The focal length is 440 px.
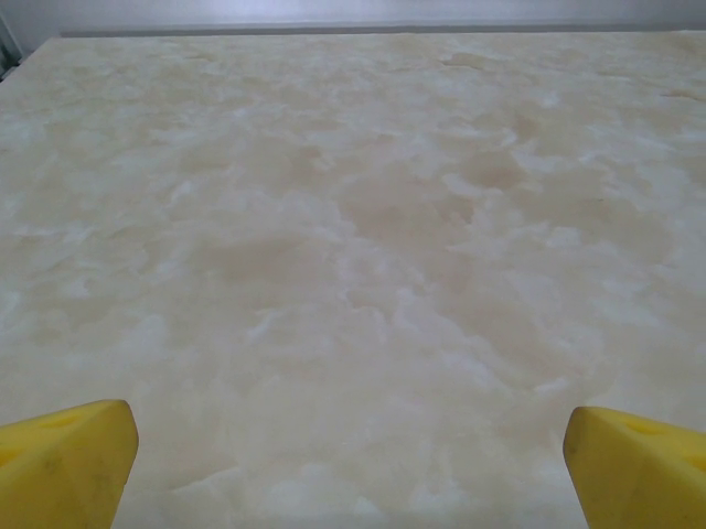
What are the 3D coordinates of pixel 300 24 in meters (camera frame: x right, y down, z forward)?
(-0.041, -0.223, 0.394)

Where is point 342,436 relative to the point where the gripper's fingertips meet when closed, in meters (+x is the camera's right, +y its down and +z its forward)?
(-0.002, 0.026, 0.061)

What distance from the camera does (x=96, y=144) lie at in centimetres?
27.7

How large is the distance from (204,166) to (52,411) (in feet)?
0.50

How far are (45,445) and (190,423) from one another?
0.09m

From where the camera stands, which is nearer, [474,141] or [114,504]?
[114,504]

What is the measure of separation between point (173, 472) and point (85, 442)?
0.259 feet

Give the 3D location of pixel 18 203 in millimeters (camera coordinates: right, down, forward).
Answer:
(-183, -36, 240)

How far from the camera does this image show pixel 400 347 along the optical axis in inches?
7.01

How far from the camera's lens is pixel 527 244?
21.6cm

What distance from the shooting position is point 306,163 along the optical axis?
261 mm

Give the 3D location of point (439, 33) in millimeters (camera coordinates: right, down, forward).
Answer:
(84, -210, 386)

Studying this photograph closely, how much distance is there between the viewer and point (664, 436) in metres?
0.07

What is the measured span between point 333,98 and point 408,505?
0.865 feet

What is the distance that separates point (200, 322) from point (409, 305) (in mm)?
92

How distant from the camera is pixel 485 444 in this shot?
15.2 centimetres

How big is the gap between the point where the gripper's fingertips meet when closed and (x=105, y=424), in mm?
49

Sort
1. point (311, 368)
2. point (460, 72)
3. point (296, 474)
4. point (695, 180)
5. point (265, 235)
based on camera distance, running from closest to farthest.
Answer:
point (296, 474), point (311, 368), point (265, 235), point (695, 180), point (460, 72)

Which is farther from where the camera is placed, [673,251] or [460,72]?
[460,72]

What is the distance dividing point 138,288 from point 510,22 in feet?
1.29

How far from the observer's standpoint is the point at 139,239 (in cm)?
22.1

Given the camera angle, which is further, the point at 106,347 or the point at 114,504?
the point at 106,347

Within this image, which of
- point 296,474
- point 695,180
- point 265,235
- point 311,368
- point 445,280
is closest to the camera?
point 296,474

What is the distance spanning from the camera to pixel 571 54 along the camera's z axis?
0.35 metres

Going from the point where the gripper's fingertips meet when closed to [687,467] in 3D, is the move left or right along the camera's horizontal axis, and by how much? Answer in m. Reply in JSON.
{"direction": "right", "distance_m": 0.052}

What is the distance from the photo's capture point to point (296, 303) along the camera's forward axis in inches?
7.61

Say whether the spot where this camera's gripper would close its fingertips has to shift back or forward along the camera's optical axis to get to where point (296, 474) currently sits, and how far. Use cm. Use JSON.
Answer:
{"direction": "forward", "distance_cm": 5.3}
